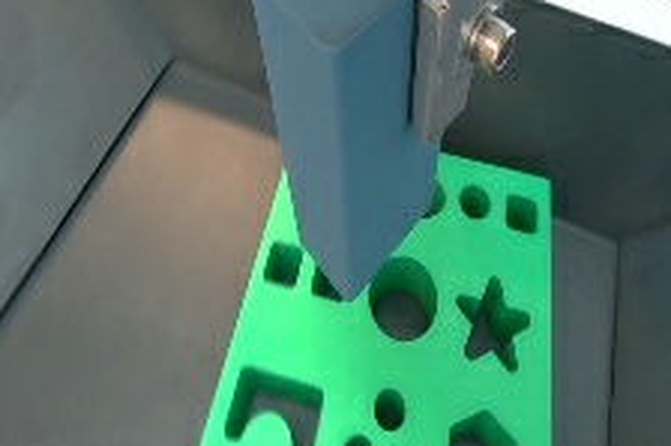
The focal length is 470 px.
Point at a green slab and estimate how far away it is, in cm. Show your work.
Position in the image: (271, 342)
Opposite edges: (232, 345), (549, 345)
Apparent span = 549 - 232 = 317 px
True span ≈ 23.2 cm
Depth = focal length · true span / apparent span = 470 · 23.2 / 317 = 34.4 cm
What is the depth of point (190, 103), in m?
0.505
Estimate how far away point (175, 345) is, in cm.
38.8
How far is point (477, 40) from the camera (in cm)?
12.0
